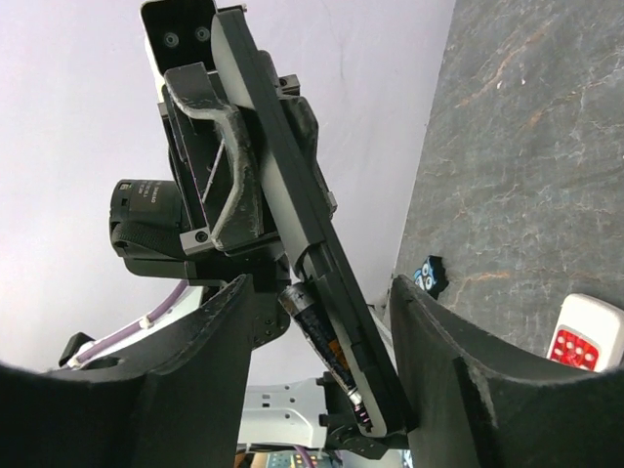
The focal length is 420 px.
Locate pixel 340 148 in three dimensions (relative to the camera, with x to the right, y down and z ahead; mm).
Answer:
(51, -154, 755)

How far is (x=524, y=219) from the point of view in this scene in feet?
1.397

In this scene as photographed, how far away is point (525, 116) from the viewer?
45.1cm

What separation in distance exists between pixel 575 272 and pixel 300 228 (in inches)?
12.77

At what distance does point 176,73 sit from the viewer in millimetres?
219

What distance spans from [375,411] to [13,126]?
75.6 centimetres

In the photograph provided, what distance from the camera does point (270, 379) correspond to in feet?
2.660

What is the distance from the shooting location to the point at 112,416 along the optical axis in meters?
0.051

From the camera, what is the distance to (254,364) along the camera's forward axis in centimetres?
80.0

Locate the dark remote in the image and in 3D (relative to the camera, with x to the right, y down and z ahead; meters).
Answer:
(276,165), at (-0.011, -0.021, 0.130)

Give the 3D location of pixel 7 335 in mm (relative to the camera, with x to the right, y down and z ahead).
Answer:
(-508, 170, 716)

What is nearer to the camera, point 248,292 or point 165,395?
point 165,395

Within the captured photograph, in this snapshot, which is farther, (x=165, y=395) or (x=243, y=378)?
(x=243, y=378)

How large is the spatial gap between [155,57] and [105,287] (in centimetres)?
58.5

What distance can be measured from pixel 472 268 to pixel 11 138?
0.701 m

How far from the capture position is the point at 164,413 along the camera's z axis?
62 millimetres

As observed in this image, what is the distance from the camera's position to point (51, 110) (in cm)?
66.5
